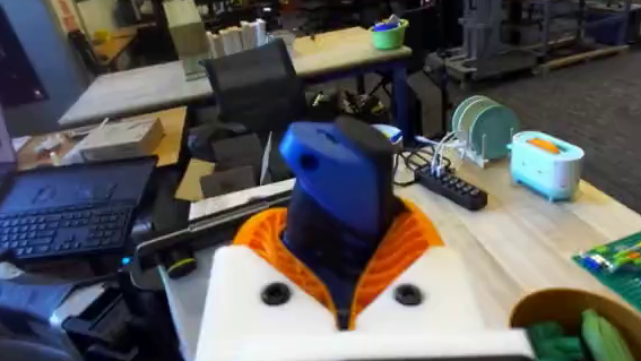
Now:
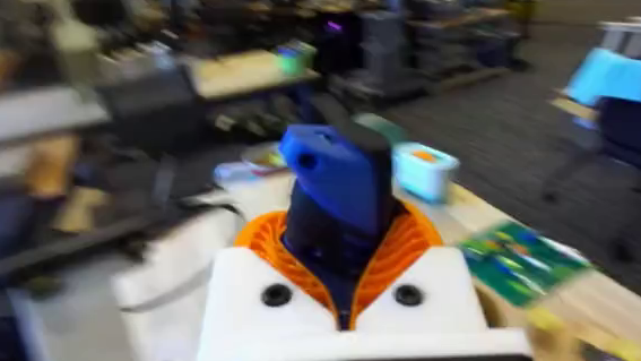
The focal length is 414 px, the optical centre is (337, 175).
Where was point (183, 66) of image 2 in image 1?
[280, 42]
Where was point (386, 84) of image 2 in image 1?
[484, 62]
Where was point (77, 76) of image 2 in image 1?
[184, 51]
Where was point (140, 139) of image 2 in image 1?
[239, 114]
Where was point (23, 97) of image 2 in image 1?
[139, 71]
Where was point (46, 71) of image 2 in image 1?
[159, 47]
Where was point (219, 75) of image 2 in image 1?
[313, 51]
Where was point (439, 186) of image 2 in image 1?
[563, 180]
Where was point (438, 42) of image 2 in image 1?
[544, 16]
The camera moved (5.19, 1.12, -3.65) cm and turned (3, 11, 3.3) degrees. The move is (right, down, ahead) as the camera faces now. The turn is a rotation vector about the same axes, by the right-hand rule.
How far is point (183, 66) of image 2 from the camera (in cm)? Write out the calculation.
Same point in image 1: (280, 42)
Lens distortion: small
Without the rotation = (280, 42) rotated by (-3, -11, -3.3) degrees = (190, 66)
Disparity in x = 190 - 183 = 7 px, too small to triangulate
Depth by eye ~ 204.4 cm
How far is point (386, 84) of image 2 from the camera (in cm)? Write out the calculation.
Same point in image 1: (484, 62)
Lens distortion: small
Without the rotation = (484, 62) rotated by (-3, -11, -3.3) degrees = (392, 84)
Disparity in x = 392 - 386 = 6 px, too small to triangulate
Depth by eye ~ 392.7 cm
